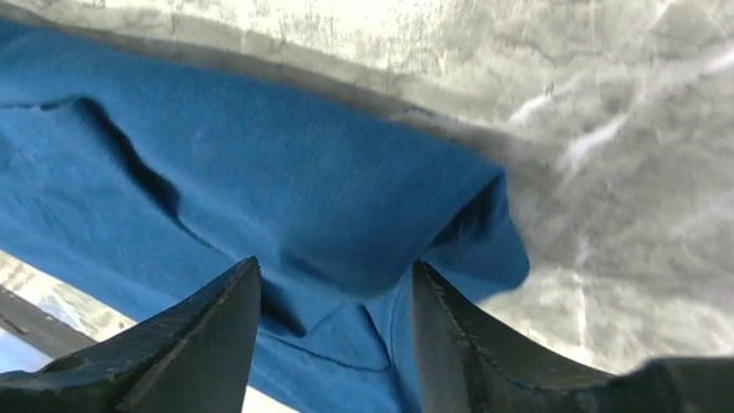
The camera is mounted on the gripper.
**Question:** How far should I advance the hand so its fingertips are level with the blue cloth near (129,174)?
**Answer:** The blue cloth near (129,174): 3.9 cm.

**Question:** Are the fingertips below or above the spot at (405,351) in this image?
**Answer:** The fingertips appear above the spot at (405,351) in the image.

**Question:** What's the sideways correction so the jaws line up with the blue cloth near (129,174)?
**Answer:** Something like 7.1 cm left.

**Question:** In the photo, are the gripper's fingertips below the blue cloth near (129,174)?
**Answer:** Yes.

